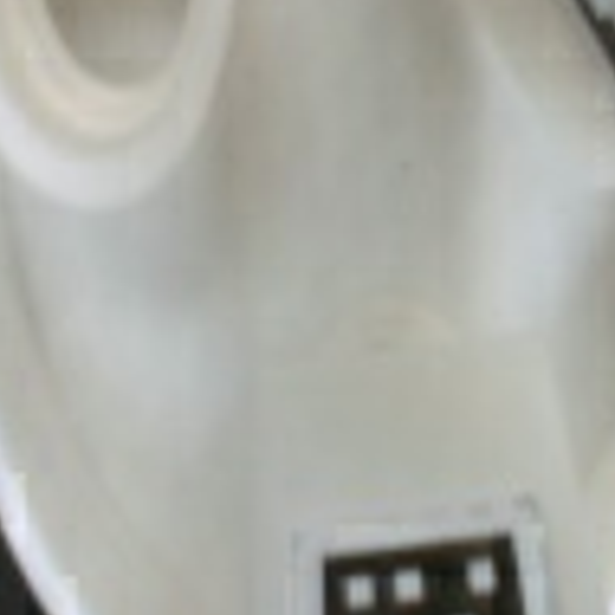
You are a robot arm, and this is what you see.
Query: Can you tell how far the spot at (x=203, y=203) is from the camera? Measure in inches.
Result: 5.7 inches.
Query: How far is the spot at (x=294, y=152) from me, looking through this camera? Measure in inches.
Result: 5.7 inches.
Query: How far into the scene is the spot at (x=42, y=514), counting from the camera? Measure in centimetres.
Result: 13.1 centimetres.
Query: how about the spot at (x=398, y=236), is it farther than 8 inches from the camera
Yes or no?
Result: No.
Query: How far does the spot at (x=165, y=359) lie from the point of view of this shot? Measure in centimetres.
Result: 14.7 centimetres.
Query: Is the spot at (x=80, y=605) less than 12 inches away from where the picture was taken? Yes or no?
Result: Yes.
